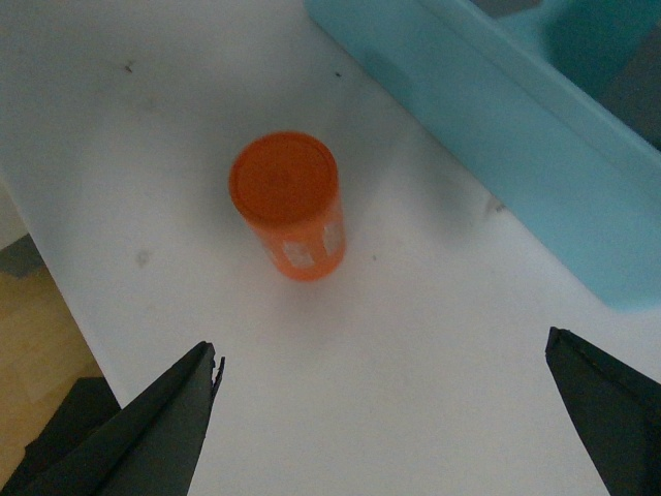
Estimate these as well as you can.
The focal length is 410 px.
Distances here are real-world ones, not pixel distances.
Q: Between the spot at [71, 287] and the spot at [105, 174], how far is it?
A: 7.6 centimetres
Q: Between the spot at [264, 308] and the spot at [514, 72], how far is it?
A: 16.9 centimetres
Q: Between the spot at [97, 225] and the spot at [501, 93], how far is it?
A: 23.8 centimetres
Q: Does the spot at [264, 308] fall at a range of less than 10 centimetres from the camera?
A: no
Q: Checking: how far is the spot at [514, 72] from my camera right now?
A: 16.8 centimetres
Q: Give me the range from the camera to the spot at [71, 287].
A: 24.2 centimetres
